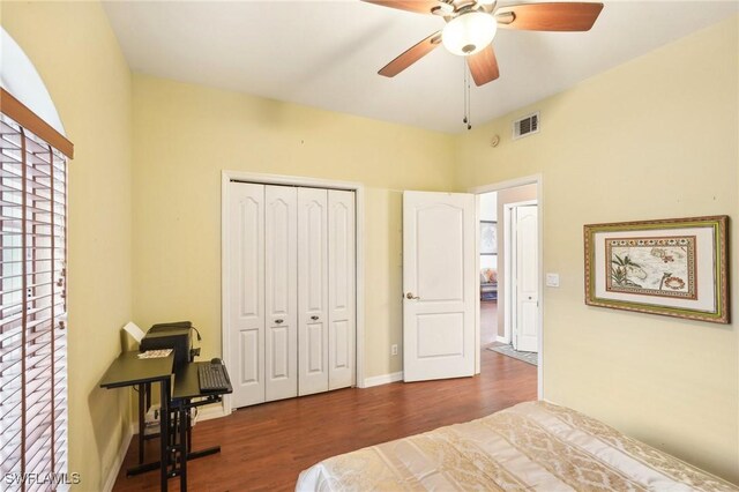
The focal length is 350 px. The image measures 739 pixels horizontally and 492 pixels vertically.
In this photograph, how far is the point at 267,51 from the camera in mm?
2398

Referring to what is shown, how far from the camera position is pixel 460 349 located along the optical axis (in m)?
3.88

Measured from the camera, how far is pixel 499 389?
3.58 meters

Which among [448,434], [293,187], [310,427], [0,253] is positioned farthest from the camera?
[293,187]

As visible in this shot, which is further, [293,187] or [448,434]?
[293,187]

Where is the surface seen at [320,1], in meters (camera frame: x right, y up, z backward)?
(-0.27, 1.34, -1.92)

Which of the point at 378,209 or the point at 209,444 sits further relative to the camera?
the point at 378,209

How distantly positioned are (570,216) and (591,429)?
1.77 m

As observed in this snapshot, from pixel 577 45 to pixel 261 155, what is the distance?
8.34ft

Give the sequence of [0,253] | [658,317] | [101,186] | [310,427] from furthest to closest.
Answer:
[310,427] > [658,317] > [101,186] > [0,253]

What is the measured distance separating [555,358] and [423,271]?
1448mm

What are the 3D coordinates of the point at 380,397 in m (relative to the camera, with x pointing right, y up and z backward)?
(0.11, -1.46, -3.36)

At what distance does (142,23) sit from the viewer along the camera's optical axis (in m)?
2.11

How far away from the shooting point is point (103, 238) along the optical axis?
1941 millimetres

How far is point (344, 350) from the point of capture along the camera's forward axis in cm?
355

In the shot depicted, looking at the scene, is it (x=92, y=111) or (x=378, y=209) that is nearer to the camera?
(x=92, y=111)

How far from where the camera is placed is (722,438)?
2.03 m

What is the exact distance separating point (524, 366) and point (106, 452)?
4132 millimetres

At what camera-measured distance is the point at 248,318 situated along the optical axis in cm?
311

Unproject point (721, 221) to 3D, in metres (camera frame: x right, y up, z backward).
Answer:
(2.05, 0.14, -2.03)

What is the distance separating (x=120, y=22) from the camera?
2.09 m

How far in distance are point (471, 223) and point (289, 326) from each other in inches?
88.3

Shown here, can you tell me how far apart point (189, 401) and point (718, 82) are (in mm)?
3584
